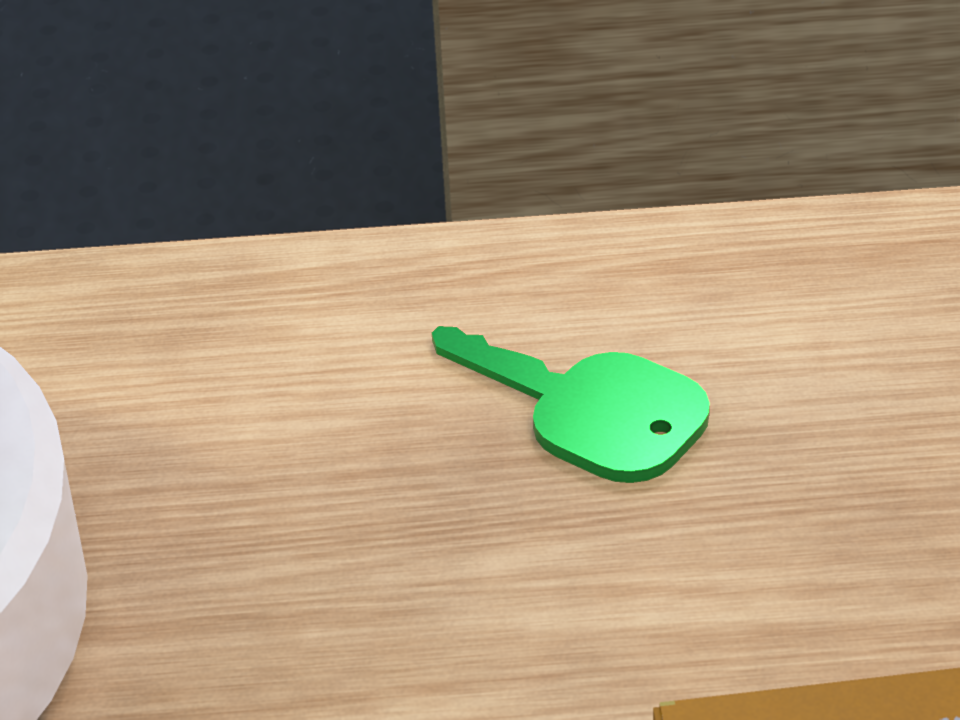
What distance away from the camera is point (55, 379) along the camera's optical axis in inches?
19.10

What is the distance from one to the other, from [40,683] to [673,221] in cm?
16.4

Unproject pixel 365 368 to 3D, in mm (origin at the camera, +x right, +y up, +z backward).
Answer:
(-21, -2, -484)

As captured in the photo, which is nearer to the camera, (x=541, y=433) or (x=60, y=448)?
(x=60, y=448)

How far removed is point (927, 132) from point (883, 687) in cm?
116.8

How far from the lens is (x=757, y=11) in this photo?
58.10 inches

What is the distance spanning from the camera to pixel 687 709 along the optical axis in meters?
0.40

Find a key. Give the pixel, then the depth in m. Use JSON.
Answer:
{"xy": [596, 406], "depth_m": 0.469}

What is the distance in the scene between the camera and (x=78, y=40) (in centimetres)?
216.0

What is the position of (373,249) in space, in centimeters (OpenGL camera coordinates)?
(-2.1, 2.1, -51.0)

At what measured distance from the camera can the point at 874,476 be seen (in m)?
0.46

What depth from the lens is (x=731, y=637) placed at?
0.43 metres

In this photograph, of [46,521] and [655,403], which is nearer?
[46,521]

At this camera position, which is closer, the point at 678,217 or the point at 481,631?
the point at 481,631

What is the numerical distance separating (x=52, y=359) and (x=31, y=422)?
0.07 m

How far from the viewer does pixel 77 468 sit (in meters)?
0.47

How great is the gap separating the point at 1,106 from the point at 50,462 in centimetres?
171.7

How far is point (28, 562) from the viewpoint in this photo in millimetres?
405
